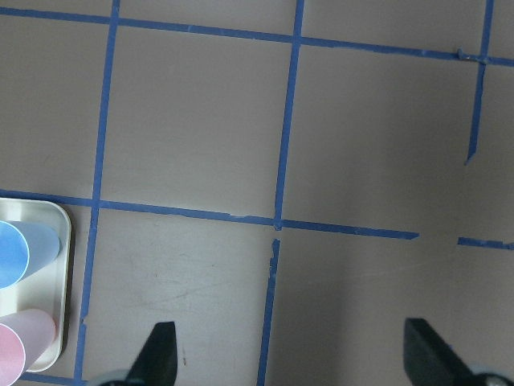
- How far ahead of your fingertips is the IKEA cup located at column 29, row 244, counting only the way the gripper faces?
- About 24.4 centimeters
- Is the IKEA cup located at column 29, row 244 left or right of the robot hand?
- Left
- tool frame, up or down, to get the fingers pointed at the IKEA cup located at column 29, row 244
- Down
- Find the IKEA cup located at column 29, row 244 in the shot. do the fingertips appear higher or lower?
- Lower
